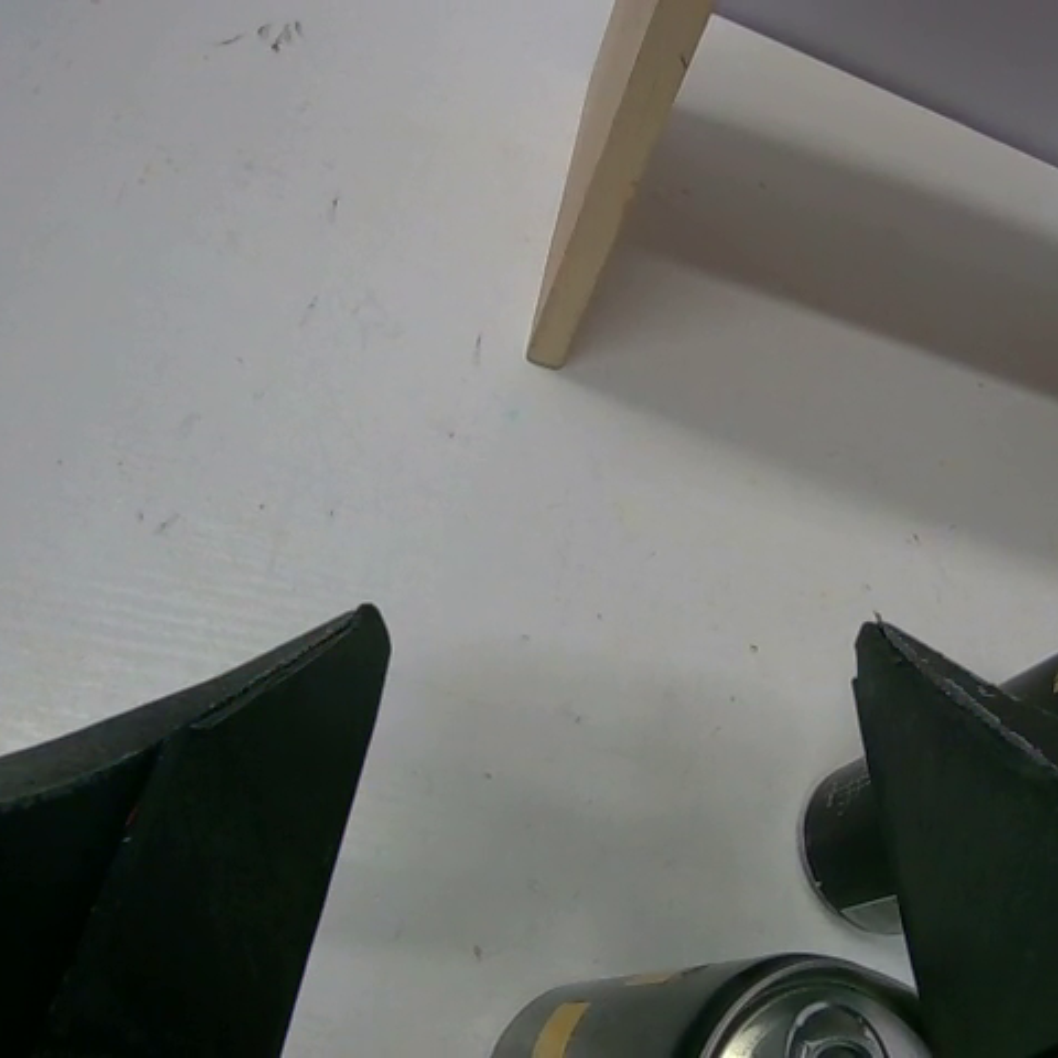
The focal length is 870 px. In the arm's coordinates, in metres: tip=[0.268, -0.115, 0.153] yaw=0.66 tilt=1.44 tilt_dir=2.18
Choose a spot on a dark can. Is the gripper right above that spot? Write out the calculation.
Dark can: pixel (779, 1003)
Where the gripper would land: (457, 815)
Gap right in the image ≈ 0.029 m
Gap up in the image ≈ -0.055 m
Image right, in the arm's axes = (cos(yaw), sin(yaw)) = (cos(0.66), sin(0.66)) = (0.790, 0.613)
Image up, in the arm's axes = (-sin(yaw), cos(yaw)) = (-0.613, 0.790)
Move = gap right · image right + gap up · image up = 0.029 · (0.790, 0.613) + (-0.055) · (-0.613, 0.790) = (0.057, -0.026) m
New position = tip + move = (0.268, -0.115) + (0.057, -0.026) = (0.325, -0.141) m
Distance to move = √(0.057² + (-0.026)²) = 0.063 m
Lined up (within 0.02 m)? 0.063 ≥ 0.02, so no
